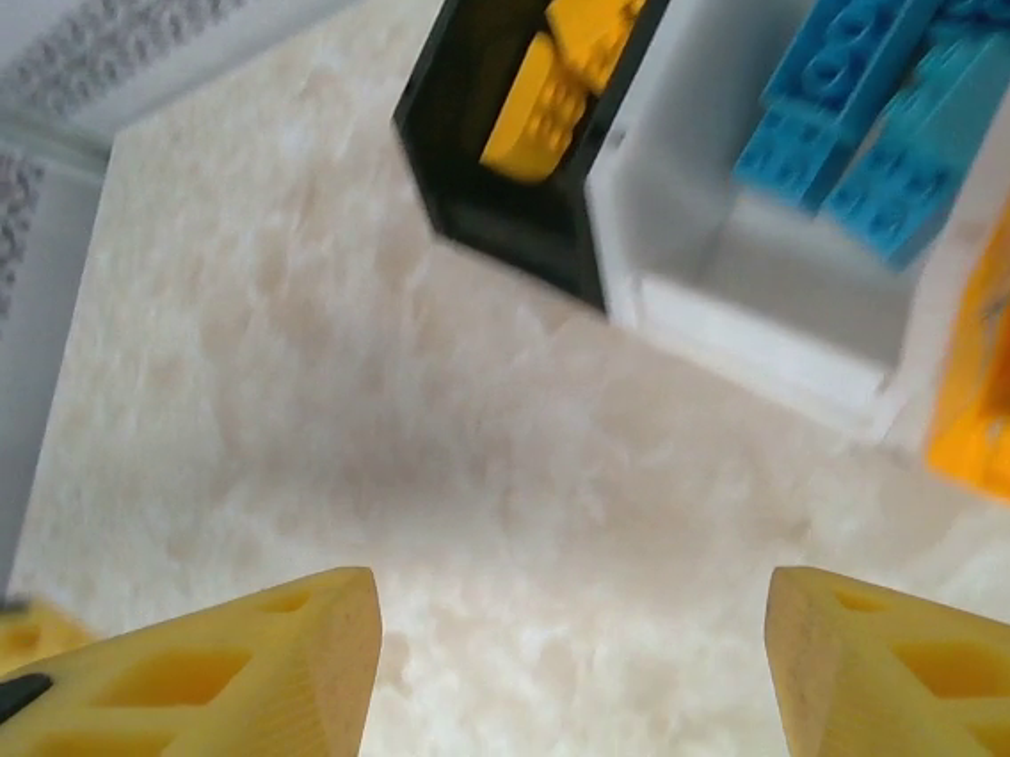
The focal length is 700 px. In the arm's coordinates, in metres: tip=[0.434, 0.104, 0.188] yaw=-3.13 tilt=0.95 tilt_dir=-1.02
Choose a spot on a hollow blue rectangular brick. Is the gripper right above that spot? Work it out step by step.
Hollow blue rectangular brick: at (843, 64)
Spot straight below the gripper: (883, 581)
Gap right in the image ≈ 0.021 m (as if seen from straight overhead; perspective puts the point's pixel left of the landing spot)
Gap up in the image ≈ 0.161 m
Image right, in the arm's axes = (cos(yaw), sin(yaw)) = (cos(-3.13), sin(-3.13)) = (-1.000, -0.012)
Image up, in the arm's axes = (-sin(yaw), cos(yaw)) = (0.012, -1.000)
Move = gap right × image right + gap up × image up = 0.021 × (-1.000, -0.012) + 0.161 × (0.012, -1.000) = (-0.019, -0.161) m
New position = tip + move = (0.434, 0.104) + (-0.019, -0.161) = (0.415, -0.057) m
Distance to move = √((-0.019)² + (-0.161)²) = 0.162 m
Lined up (within 0.02 m)? 0.162 ≥ 0.02, so no
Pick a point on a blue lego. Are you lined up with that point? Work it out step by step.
Blue lego: at (792, 160)
Spot straight below the gripper: (883, 581)
Gap right in the image ≈ -0.005 m
Gap up in the image ≈ 0.145 m
Image right, in the arm's axes = (cos(yaw), sin(yaw)) = (cos(-3.13), sin(-3.13)) = (-1.000, -0.012)
Image up, in the arm's axes = (-sin(yaw), cos(yaw)) = (0.012, -1.000)
Move = gap right × image right + gap up × image up = -0.005 × (-1.000, -0.012) + 0.145 × (0.012, -1.000) = (0.007, -0.145) m
New position = tip + move = (0.434, 0.104) + (0.007, -0.145) = (0.441, -0.041) m
Distance to move = √(0.007² + (-0.145)²) = 0.145 m
Lined up (within 0.02 m)? 0.145 ≥ 0.02, so no
